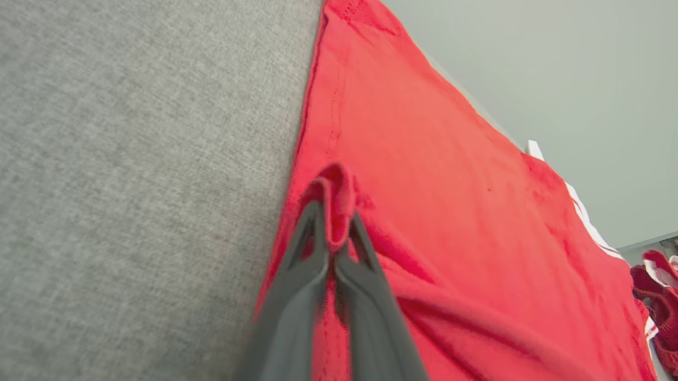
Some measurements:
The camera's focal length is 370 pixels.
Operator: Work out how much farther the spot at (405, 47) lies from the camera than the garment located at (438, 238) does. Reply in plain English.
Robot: 64 mm more distance.
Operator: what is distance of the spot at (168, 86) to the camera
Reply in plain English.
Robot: It's 109 mm away.
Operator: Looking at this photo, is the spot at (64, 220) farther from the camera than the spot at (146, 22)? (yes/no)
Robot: no
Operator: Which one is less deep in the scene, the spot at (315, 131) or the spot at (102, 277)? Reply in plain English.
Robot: Pretty sure it's the spot at (102, 277).
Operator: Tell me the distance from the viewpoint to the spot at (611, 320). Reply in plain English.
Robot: The spot at (611, 320) sits about 287 mm away.
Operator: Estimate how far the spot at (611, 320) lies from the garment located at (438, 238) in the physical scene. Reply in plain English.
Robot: My estimate is 212 mm.
